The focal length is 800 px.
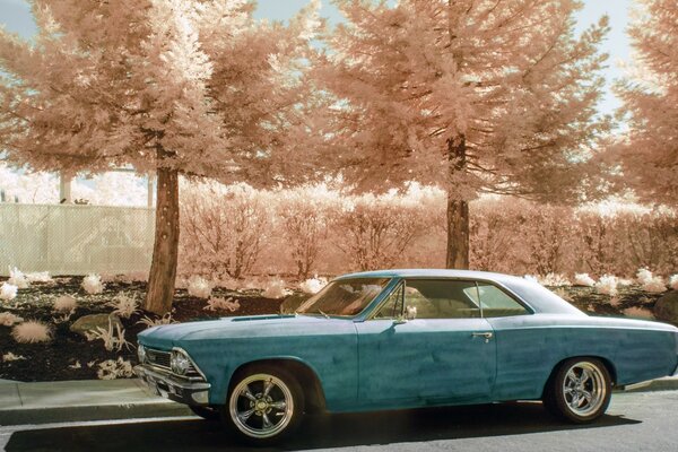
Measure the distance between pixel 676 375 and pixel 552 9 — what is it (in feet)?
22.5

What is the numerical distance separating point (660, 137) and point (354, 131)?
6.31 meters

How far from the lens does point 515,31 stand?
1400cm

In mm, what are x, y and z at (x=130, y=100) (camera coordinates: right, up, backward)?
(-3133, 1893, -11961)

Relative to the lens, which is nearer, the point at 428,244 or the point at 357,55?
the point at 357,55

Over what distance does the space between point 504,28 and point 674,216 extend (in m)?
12.4

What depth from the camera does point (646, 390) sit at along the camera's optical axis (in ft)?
32.1

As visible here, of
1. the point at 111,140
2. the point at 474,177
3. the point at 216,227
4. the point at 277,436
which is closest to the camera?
the point at 277,436

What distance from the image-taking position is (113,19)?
11.7 meters

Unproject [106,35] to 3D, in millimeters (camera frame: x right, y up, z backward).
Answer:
(-3428, 2811, -11750)

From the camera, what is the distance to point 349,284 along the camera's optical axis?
7.52 m

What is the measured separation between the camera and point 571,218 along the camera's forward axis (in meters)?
22.3

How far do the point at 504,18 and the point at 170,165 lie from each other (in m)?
6.52

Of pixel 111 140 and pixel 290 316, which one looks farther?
pixel 111 140

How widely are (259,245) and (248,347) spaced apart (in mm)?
13328

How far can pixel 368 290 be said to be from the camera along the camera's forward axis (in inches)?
281

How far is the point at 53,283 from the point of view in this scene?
52.0 feet

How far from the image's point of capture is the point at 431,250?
815 inches

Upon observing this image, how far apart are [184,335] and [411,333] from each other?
6.33 feet

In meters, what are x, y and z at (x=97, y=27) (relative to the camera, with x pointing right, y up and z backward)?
(-3.52, 2.89, -11.62)

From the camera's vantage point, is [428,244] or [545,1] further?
[428,244]

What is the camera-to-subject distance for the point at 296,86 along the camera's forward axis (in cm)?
1205

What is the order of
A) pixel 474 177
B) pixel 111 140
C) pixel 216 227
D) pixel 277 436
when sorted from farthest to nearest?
pixel 216 227, pixel 474 177, pixel 111 140, pixel 277 436
